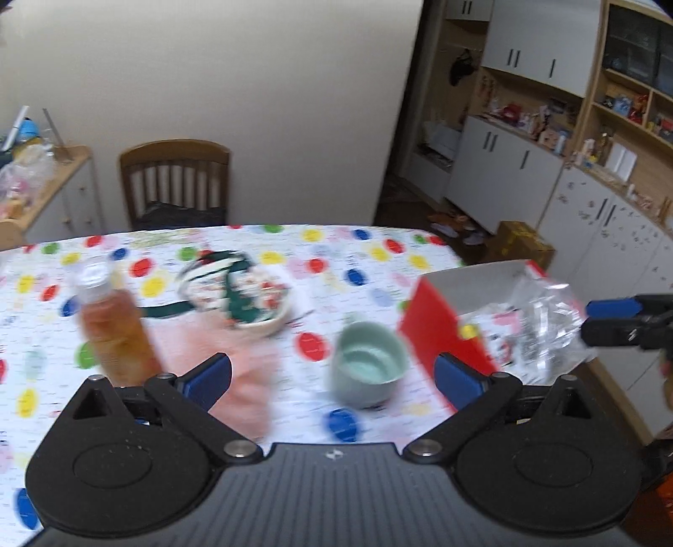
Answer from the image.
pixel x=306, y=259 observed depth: 56 cm
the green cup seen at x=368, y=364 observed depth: 38 cm
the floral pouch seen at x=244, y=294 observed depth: 42 cm
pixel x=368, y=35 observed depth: 96 cm
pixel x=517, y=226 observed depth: 179 cm
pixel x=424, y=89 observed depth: 254 cm
